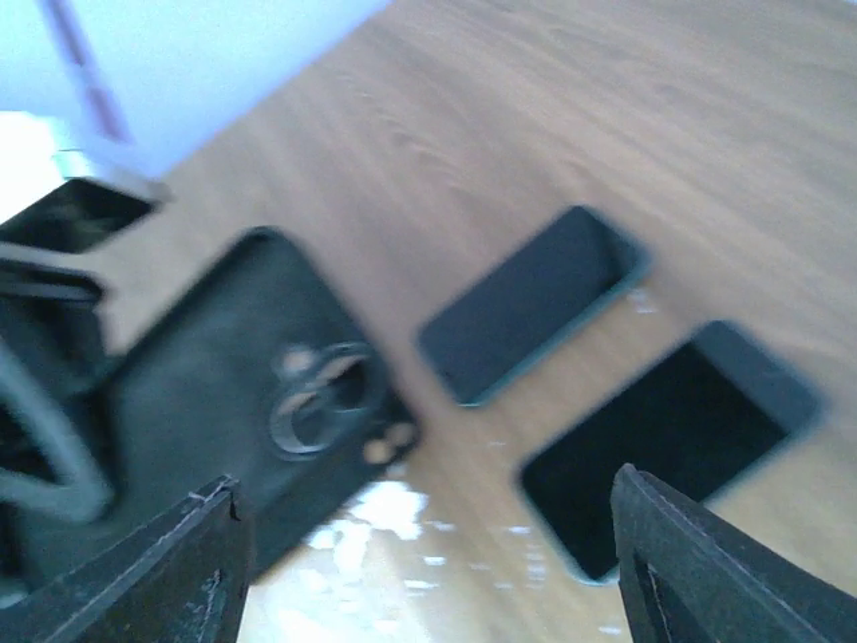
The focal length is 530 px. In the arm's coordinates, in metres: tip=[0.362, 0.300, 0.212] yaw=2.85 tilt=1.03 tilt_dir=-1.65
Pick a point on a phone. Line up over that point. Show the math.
Phone: pixel (718, 405)
Where the gripper would land: (564, 584)
Offset right in the image ~ 0.088 m
Offset up in the image ~ 0.078 m
Image right, in the arm's axes = (cos(yaw), sin(yaw)) = (cos(2.85), sin(2.85)) = (-0.958, 0.287)
Image up, in the arm's axes = (-sin(yaw), cos(yaw)) = (-0.287, -0.958)
Move = offset right * image right + offset up * image up = 0.088 * (-0.958, 0.287) + 0.078 * (-0.287, -0.958) = (-0.107, -0.049) m
Goal = tip + move = (0.362, 0.300) + (-0.107, -0.049) = (0.255, 0.251) m
Length of the move = sqrt((-0.107)**2 + (-0.049)**2) = 0.118 m
Already lined up (within 0.02 m)? 0.118 >= 0.02, so no
